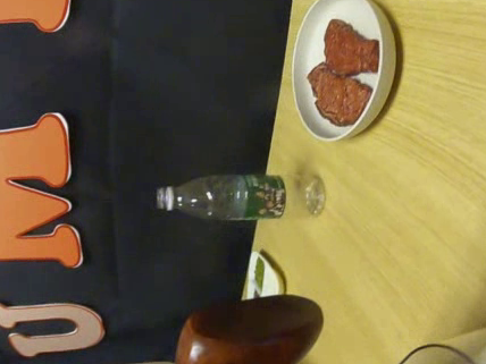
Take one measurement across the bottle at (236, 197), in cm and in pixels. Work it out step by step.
Real size: about 21.0 cm
Edges: (157, 197), (324, 197)
Size in pixels = 324 - 157 = 167 px
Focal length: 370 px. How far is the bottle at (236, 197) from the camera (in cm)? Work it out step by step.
Depth = focal length * real size / size in pixels = 370 * 21.0 / 167 = 46.5 cm
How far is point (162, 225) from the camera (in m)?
0.73
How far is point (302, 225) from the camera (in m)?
0.56
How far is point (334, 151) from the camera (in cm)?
45.0
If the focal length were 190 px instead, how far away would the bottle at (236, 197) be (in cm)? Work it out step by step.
Depth = focal length * real size / size in pixels = 190 * 21.0 / 167 = 23.9 cm
